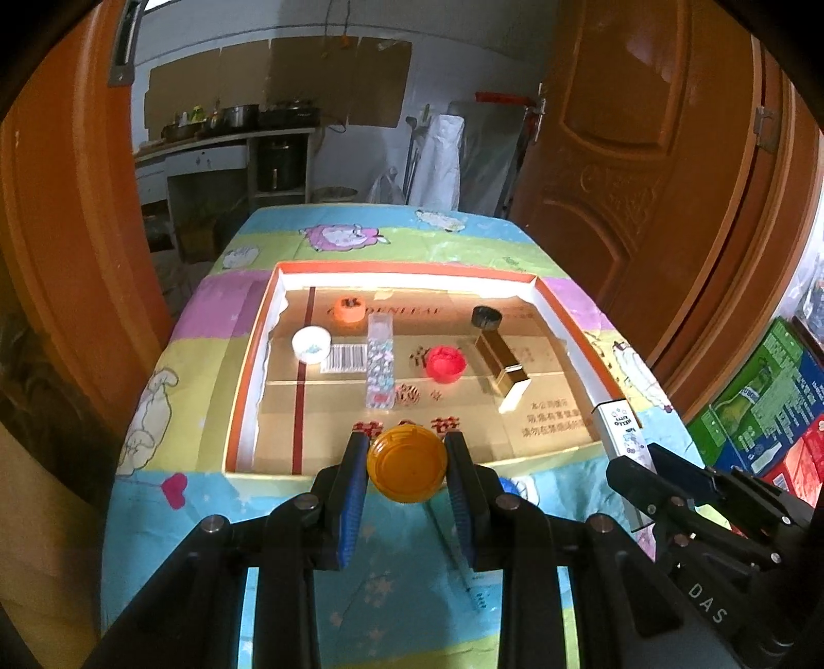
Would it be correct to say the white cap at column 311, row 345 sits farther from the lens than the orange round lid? Yes.
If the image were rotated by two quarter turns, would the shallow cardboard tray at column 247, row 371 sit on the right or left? Right.
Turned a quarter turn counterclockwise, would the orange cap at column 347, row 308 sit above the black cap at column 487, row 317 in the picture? No.
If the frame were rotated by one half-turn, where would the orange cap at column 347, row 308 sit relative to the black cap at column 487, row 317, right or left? Right.
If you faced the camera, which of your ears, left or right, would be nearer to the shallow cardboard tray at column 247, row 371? Right.
